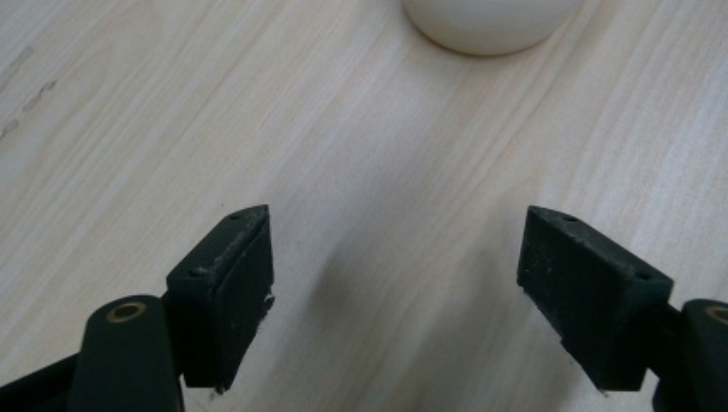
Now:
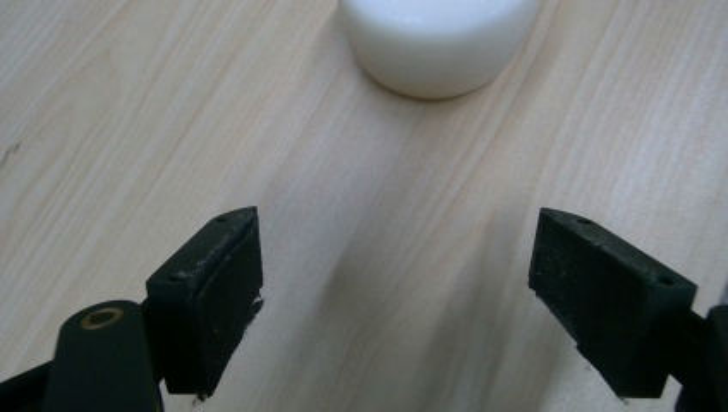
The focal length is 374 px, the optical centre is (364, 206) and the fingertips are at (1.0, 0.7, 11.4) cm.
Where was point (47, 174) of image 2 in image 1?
[79, 113]
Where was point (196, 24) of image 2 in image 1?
out of view
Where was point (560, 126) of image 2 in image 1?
[613, 89]
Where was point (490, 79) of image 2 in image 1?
[544, 36]
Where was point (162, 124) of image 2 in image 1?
[201, 70]
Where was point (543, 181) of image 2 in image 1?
[591, 148]
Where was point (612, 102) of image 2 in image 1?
[668, 67]
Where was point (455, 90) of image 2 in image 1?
[509, 43]
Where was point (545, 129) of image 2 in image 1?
[596, 92]
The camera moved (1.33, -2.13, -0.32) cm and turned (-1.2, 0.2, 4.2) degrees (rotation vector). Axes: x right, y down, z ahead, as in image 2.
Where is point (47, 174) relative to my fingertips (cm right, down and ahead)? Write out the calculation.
Same point in image 1: (79, 113)
Lens distortion: small
With the camera's turn undone = (79, 113) rotated by (1.2, -0.2, -4.2) degrees = (69, 126)
Parallax in y = 126 − 174 = -48 px
Pixels from centre = 126 − 206 = -80 px
Depth = (focal length × move down − pixels from centre × move ahead) / parallax = (374 × (-2.13) − (-80) × (-0.32)) / (-48) = (-796.62 − 25.6) / (-48) = -822.22 / (-48) = 17.1 cm
Right of the camera ≈ -14.7 cm
Down from the camera ≈ -1.5 cm
From the fingertips = (right, down, depth) − fingertips = (-14.7, -1.5, 17.1) − (1.0, 0.7, 11.4) = (-15.7, -2.2, 5.7) cm
Would closing now pinch that exact spot? no
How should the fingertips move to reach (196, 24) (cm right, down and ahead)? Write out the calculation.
Same point in image 1: out of view, so can't triangulate
Depth by eye ≈ 16.9 cm
Right of the camera = (x − centre x) × depth / focal length = (196 − 364) × 16.9 / 374 = -7.6 cm
Down from the camera = (y − centre y) × depth / focal length = (24 − 206) × 16.9 / 374 = -8.2 cm
From the fingertips = (right, down, depth) − fingertips = (-7.6, -8.2, 16.9) − (1.0, 0.7, 11.4) = (-8.6, -8.9, 5.5) cm
Would closing now pinch that exact spot? no
